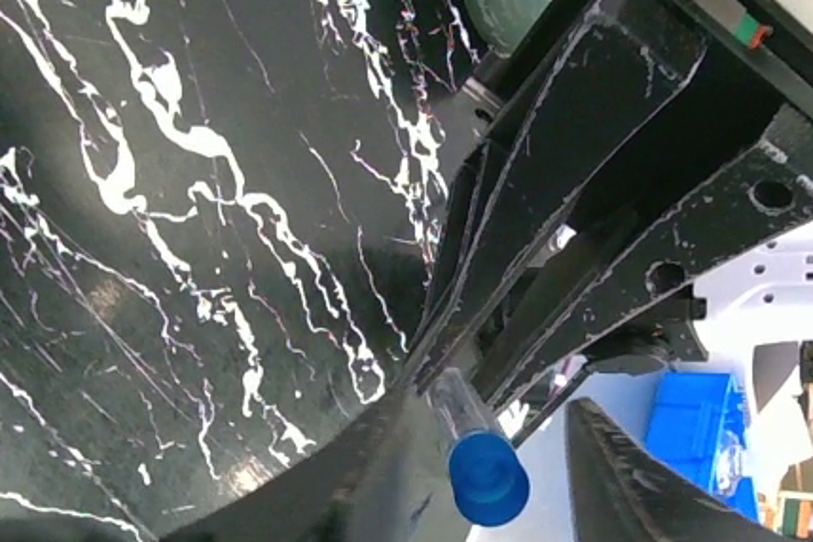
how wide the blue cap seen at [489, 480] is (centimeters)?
~1.2cm

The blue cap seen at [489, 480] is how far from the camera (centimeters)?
~12.4cm

